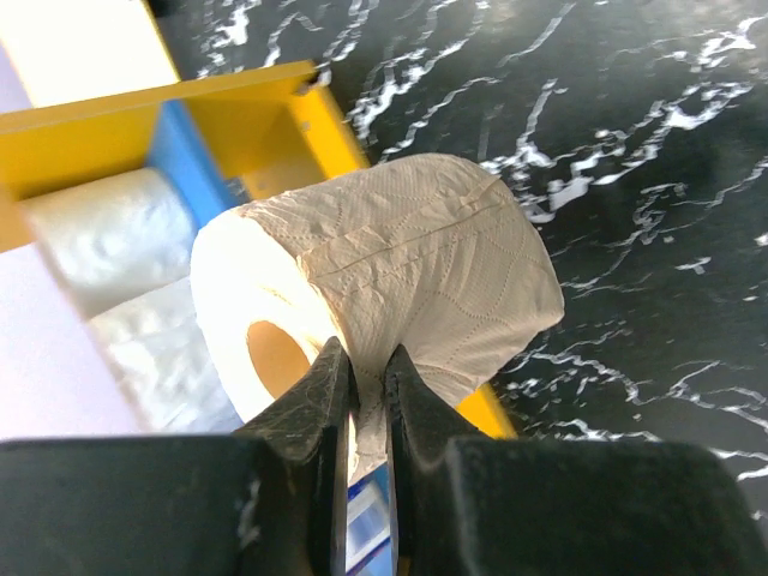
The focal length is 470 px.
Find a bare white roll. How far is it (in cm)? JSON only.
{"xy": [115, 234], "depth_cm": 34.9}
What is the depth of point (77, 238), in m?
0.336
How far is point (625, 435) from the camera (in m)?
0.345
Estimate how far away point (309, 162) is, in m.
0.458
